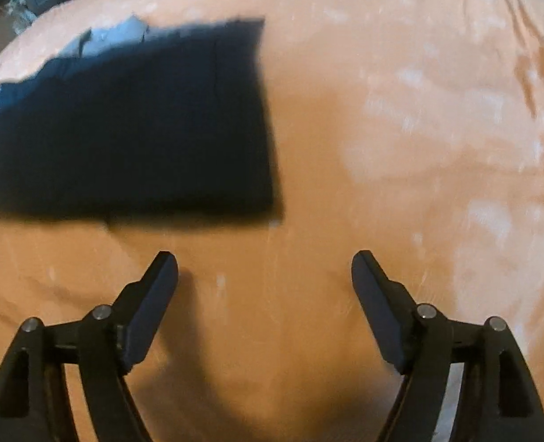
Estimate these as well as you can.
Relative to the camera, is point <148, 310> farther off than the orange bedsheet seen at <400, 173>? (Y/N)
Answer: N
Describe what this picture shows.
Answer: A black two-fingered gripper is held open over a wrinkled orange surface with paler patches, with a piece of dark cloth lying near the upper left.
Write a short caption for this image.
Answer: Open gripper near dark cloth
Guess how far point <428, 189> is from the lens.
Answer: around 5.2 inches
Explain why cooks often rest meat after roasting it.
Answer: Resting helps the meat hold on to its juices when it is cut.
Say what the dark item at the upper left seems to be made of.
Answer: Fabric
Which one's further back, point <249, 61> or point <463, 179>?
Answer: point <249, 61>
